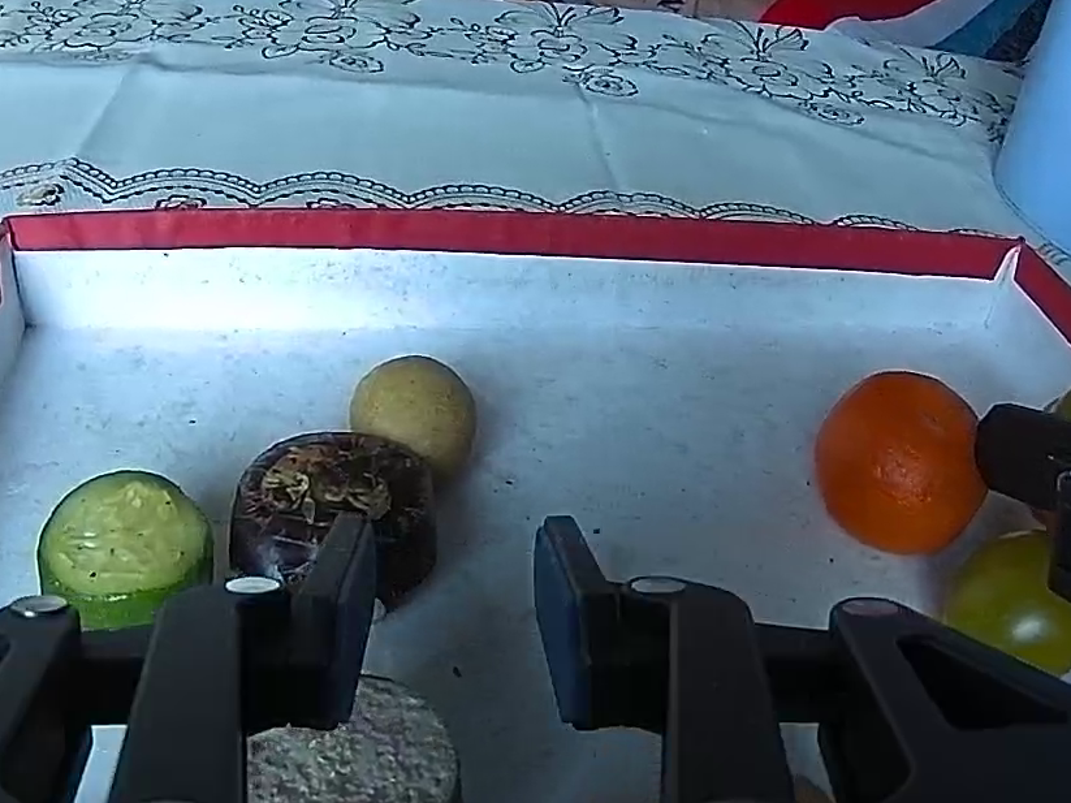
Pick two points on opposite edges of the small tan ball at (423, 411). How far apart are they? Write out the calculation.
True size: about 2.8 cm
Edges: (363, 376), (473, 441)
Size in the image = sqrt((473 - 363)^2 + (441 - 376)^2) = 128 px
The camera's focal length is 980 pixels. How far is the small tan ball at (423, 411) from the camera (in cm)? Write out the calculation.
Depth = focal length * true size / size in the image = 980 * 2.8 / 128 = 21.4 cm
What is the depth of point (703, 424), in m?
0.244
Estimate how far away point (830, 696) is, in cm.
8.7
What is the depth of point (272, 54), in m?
0.448
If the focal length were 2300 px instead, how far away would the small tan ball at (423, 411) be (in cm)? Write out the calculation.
Depth = focal length * true size / size in the image = 2300 * 2.8 / 128 = 50.3 cm
